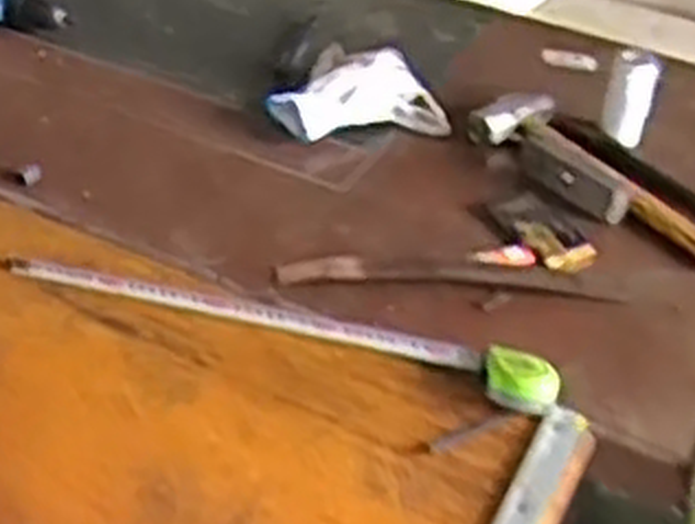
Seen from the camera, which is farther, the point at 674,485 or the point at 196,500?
the point at 674,485

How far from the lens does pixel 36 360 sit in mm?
1026

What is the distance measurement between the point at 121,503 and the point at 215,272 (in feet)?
0.875

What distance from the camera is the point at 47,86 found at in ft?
4.458

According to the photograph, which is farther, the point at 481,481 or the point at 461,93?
the point at 461,93

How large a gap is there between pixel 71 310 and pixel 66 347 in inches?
1.90

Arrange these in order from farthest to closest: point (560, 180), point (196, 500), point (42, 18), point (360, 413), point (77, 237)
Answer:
1. point (42, 18)
2. point (560, 180)
3. point (77, 237)
4. point (360, 413)
5. point (196, 500)

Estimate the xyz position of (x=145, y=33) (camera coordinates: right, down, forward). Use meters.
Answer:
(-0.246, -0.278, 1.477)

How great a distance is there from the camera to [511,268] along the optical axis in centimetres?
115.5

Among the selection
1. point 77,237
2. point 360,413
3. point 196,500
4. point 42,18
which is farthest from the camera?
point 42,18

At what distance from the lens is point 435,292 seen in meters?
1.124

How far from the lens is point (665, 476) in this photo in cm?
101.6

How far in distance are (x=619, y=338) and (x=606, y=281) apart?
77mm

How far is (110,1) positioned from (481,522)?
0.862m

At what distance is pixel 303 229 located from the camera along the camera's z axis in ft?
4.012

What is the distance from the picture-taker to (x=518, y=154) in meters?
1.322

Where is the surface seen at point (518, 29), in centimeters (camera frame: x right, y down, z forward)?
(21.6, -29.4, 155.5)

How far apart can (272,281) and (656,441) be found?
0.366 m

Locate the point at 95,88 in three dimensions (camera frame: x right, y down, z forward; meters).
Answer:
(-0.294, -0.202, 1.415)

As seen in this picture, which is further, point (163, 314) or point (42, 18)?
point (42, 18)

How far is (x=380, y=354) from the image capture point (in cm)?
106.2

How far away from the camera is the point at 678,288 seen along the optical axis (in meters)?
1.179

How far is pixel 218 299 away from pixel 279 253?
5.18 inches
